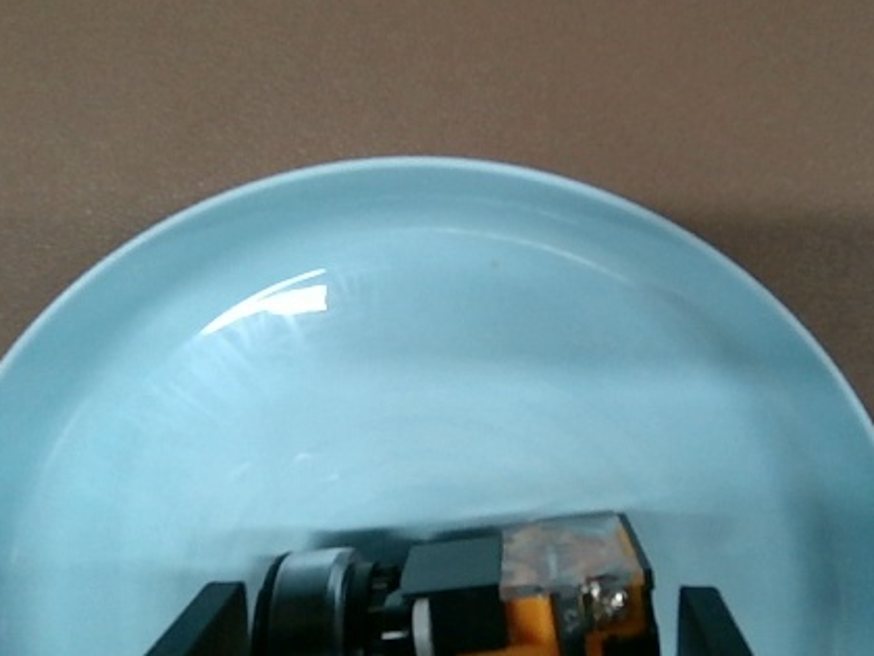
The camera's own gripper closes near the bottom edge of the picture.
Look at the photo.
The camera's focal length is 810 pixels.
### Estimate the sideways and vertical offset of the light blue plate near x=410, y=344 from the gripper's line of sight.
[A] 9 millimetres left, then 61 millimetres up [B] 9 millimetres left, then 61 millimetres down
A

